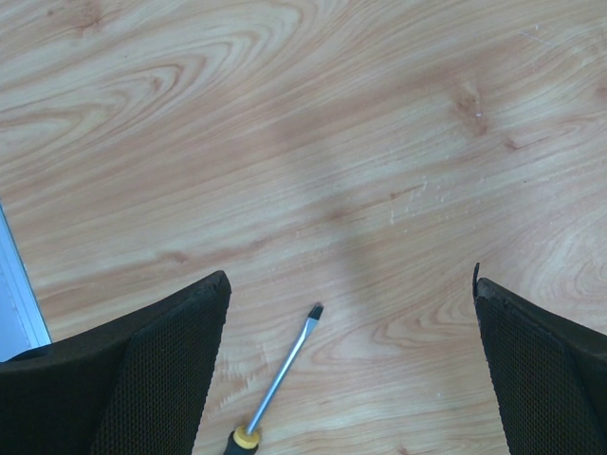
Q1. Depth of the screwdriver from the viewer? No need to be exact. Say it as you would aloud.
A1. ten inches

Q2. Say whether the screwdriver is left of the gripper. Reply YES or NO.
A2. YES

